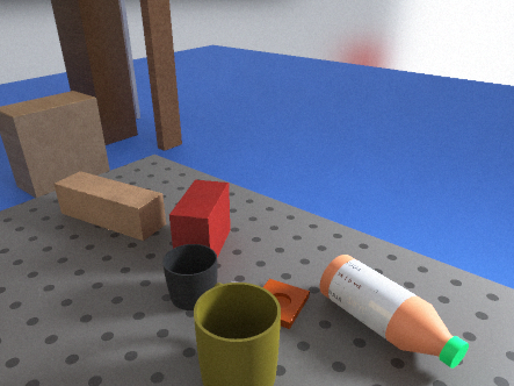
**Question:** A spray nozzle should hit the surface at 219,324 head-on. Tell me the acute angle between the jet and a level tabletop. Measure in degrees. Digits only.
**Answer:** 1

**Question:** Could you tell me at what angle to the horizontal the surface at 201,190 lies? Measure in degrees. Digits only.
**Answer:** 0

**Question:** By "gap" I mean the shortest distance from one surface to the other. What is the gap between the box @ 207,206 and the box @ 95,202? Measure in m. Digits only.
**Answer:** 0.055

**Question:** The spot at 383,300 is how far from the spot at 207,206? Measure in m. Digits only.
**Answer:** 0.259

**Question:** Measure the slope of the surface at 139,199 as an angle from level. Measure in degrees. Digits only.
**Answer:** 1

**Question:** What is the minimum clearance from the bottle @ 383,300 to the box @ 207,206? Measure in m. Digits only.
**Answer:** 0.155

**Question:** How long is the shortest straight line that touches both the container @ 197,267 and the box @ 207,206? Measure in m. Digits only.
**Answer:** 0.022

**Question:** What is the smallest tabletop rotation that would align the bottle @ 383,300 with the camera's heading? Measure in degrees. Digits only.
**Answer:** 38

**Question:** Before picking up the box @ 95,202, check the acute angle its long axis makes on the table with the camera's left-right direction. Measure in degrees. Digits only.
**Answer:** 28

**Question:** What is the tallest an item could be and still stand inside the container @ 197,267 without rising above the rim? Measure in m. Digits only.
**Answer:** 0.051

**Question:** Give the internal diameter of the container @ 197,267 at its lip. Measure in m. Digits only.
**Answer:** 0.063

